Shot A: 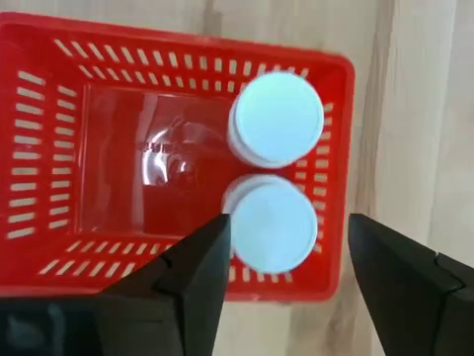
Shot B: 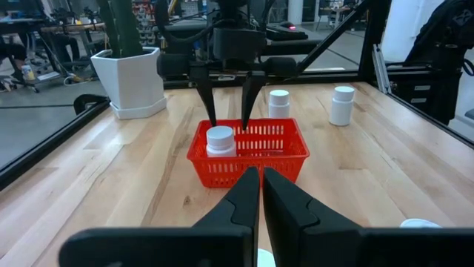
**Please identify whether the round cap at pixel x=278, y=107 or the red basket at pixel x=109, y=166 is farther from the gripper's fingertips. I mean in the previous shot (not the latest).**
the red basket

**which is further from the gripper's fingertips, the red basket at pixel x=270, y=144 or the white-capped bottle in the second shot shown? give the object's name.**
the white-capped bottle

